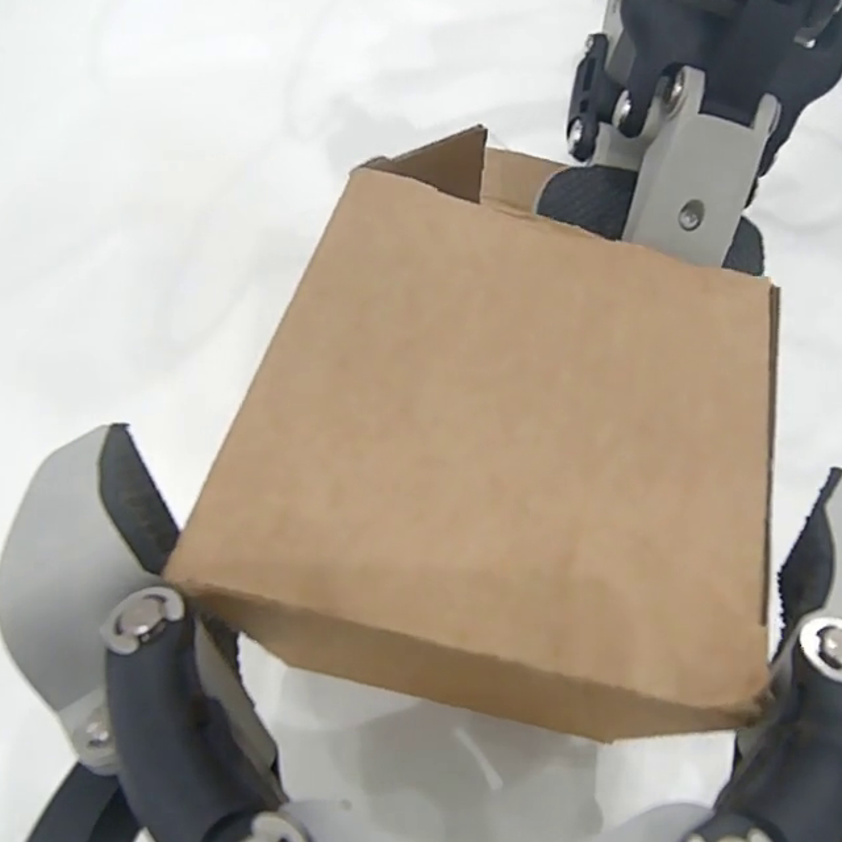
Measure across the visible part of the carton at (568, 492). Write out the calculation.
Real span ≈ 8.2 cm
Edges: (267, 348), (767, 587)
Span in the image = √((767 − 267)² + (587 − 348)²) = 554 px
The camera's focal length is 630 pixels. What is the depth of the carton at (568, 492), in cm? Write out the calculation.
Depth = focal length × real span / span in the image = 630 × 8.2 / 554 = 9.3 cm
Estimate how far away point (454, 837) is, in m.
0.138
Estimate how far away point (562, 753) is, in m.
0.148
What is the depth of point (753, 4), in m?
0.106
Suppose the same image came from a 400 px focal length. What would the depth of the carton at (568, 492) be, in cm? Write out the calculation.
Depth = focal length × real span / span in the image = 400 × 8.2 / 554 = 5.9 cm
